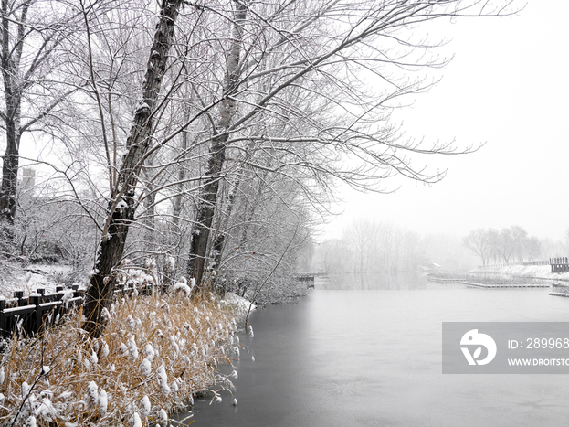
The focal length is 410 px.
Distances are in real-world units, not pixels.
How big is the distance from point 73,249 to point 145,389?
9.95m

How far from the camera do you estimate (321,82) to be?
261 inches

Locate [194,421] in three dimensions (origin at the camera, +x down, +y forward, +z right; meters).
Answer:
(2.14, 4.28, -0.92)

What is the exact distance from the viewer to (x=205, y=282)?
1022 cm

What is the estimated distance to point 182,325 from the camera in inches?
236

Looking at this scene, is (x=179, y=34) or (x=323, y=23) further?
(x=323, y=23)

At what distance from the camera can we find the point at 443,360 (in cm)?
677

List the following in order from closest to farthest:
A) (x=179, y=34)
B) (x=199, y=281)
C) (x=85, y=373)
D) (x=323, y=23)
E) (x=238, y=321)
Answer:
(x=85, y=373) → (x=179, y=34) → (x=323, y=23) → (x=199, y=281) → (x=238, y=321)

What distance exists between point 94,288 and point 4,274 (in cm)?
500

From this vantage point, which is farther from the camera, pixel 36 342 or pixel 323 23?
pixel 323 23

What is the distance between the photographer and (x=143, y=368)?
3082mm

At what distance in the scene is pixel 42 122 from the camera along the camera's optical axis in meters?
11.3

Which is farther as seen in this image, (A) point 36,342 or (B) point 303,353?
(B) point 303,353

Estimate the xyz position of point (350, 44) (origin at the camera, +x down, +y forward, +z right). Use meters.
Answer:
(-2.17, 5.29, 0.84)

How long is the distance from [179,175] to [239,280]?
8.52m

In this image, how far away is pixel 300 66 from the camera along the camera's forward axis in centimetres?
599

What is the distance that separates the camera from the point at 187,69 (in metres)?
5.54

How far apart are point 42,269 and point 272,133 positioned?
29.3ft

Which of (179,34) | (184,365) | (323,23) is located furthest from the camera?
(323,23)

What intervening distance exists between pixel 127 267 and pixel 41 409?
6.98ft

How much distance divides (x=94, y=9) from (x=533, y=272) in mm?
47133

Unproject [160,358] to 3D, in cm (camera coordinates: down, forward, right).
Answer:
(162, 466, -138)

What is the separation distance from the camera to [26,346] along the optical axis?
356 centimetres
